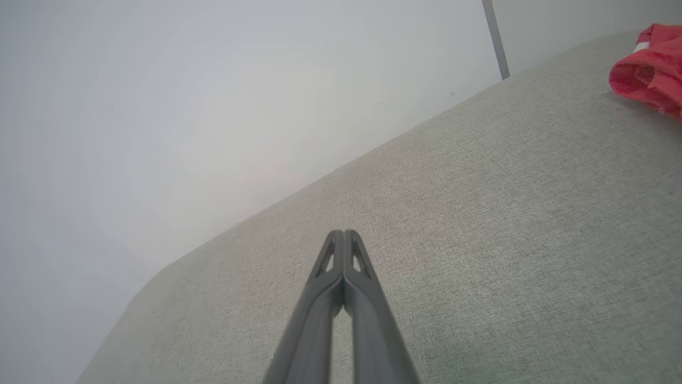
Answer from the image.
Tell me how far into the scene pixel (560, 42) sits, measured from the camera. Answer: Depth: 54.2 centimeters.
How far away does pixel (486, 316) sit from the point where this was shot? Answer: Pixel (486, 316) sits about 15.8 centimeters away.
How far is pixel (607, 43) from me, looking through this camera? Answer: 30.4 centimeters.
how much deeper in the frame is pixel (344, 137) than pixel (444, 121) Answer: Looks like 26.1 centimeters.
Say the depth of pixel (229, 210). Answer: Close to 73.5 centimeters.
Now find how far pixel (486, 316) is from pixel (607, 43). Answer: They're about 38.2 centimeters apart.
What's the distance from my viewpoint to pixel (102, 282)? Answer: 89.2 centimeters, roughly.
